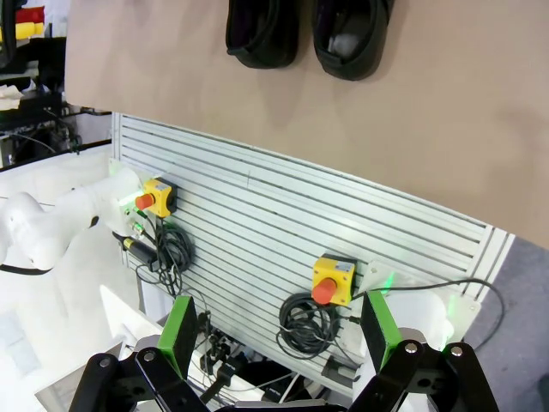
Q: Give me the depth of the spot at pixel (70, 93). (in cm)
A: ~70.6 cm.
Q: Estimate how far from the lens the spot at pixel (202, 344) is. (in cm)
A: ~87.2 cm.
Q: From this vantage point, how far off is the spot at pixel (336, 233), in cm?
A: ~59.8 cm.
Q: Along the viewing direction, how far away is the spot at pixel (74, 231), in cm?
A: ~67.8 cm.
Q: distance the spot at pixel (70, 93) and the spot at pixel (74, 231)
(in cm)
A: ~39.2 cm.
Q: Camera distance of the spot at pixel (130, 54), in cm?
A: ~53.7 cm.
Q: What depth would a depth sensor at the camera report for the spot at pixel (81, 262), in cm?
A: ~155.5 cm.
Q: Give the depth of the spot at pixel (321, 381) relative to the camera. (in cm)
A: ~73.2 cm.
